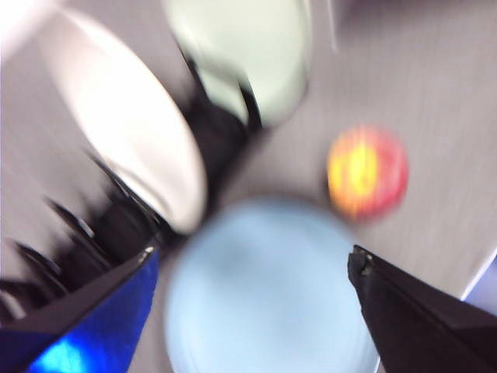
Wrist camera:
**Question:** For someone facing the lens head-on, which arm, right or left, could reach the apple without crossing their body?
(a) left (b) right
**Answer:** a

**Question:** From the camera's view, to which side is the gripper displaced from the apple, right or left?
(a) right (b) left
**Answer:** b

